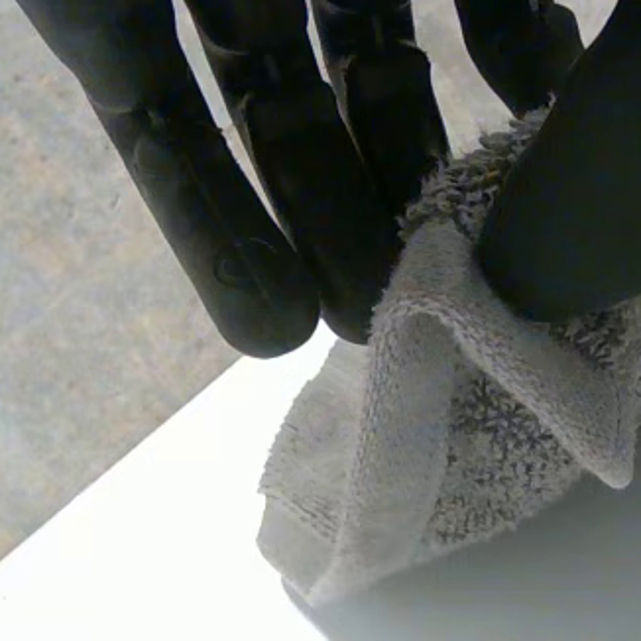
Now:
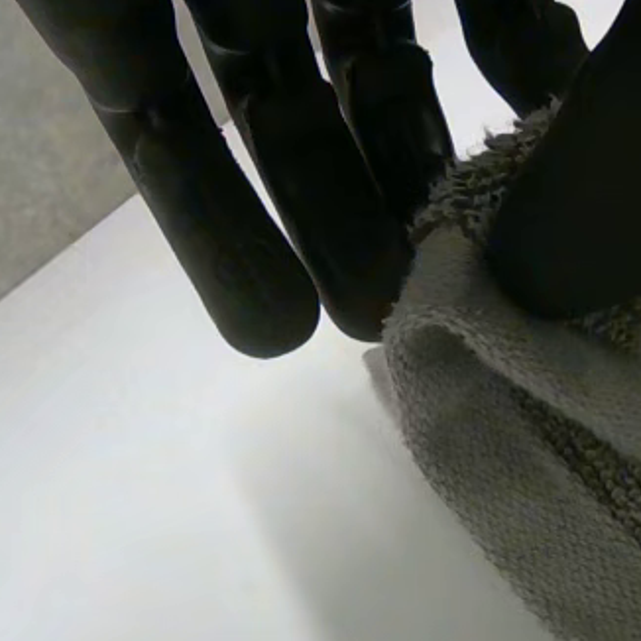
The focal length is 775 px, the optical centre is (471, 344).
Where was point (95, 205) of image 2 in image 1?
[181, 390]
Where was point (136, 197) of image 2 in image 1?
[219, 380]
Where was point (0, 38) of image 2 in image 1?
[104, 246]
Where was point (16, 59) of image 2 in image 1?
[116, 263]
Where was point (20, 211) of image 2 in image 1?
[114, 398]
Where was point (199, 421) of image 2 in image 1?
[246, 616]
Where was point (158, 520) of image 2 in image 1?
out of view
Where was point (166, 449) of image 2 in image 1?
out of view
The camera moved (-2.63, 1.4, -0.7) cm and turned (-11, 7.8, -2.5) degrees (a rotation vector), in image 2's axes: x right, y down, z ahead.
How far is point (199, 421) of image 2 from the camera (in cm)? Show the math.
In image 1: (246, 616)
Lens distortion: small
Corrected for the turn = (246, 616) rotated by (11, -7.8, 2.5) degrees = (131, 455)
Shift in x = 131 − 199 = -68 px
Pixels from centre = 131 − 471 = -340 px
Depth = (focal length × move right − pixels from centre × move ahead) ÷ shift = (775 × (-2.63) − (-340) × (-0.7)) ÷ (-68) = (-2038.25 − 238) ÷ (-68) = -2276.25 ÷ (-68) = 33.5 cm
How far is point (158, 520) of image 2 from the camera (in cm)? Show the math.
In image 1: out of view, so can't triangulate
Depth ≈ 29.8 cm
